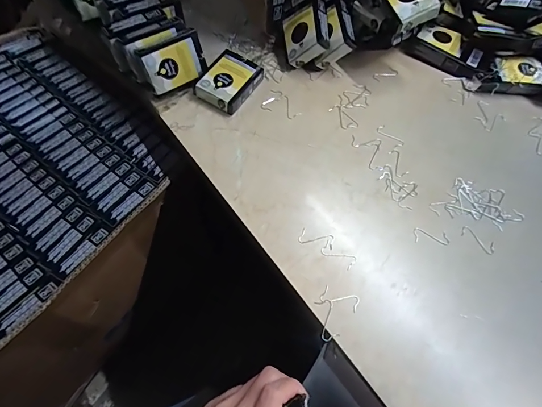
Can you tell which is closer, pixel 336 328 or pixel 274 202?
pixel 336 328

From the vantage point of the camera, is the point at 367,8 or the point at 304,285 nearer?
the point at 304,285

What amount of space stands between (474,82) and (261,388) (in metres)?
0.442

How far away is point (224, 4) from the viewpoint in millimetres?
507

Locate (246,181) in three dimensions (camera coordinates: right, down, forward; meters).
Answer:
(-0.026, -0.024, 0.378)

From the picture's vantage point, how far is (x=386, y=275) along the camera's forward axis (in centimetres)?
33.8

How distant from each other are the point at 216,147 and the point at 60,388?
0.514 meters

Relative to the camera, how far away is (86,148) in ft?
1.486

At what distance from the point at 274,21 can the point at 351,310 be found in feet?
1.149

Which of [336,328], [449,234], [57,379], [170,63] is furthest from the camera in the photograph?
[57,379]

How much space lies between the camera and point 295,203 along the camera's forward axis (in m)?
0.371

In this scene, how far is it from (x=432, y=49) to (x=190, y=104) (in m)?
0.324

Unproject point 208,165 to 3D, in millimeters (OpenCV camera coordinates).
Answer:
(-68, -42, 383)

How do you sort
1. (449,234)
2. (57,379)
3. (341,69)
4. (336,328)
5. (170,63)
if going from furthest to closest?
(57,379)
(341,69)
(170,63)
(449,234)
(336,328)

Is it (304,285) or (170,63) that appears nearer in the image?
(304,285)

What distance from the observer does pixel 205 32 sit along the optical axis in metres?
0.471

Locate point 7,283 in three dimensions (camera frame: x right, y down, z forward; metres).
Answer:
(-0.283, 0.086, 0.375)

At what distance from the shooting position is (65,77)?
511mm

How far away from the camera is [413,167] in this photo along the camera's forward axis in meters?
0.396

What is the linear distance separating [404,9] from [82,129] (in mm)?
422

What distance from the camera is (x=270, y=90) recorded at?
0.442 m

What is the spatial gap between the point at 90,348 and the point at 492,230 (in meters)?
0.604

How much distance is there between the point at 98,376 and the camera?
881 millimetres
